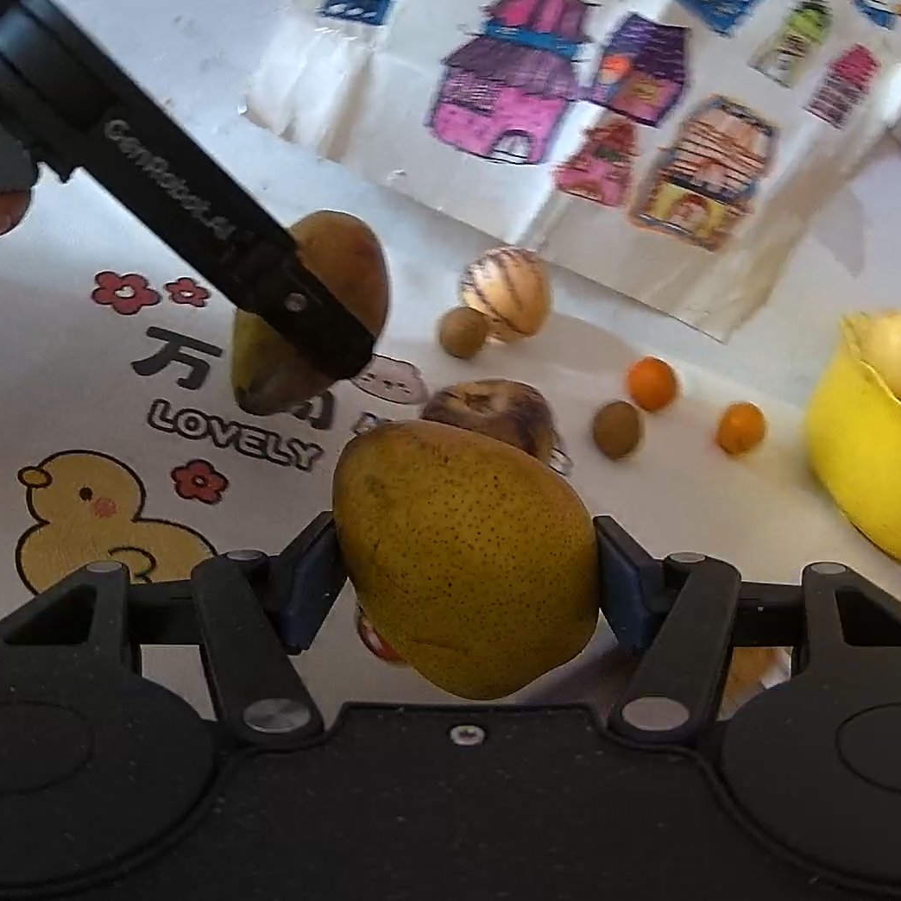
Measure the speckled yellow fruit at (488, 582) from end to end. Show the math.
True span: about 5.7 cm
Endpoints: (395, 424), (542, 674)
Span in pixels = sqrt((542 - 395)^2 + (674 - 424)^2) = 290 px
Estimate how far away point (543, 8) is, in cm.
31.4
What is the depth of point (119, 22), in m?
0.295
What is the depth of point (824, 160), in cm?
37.9
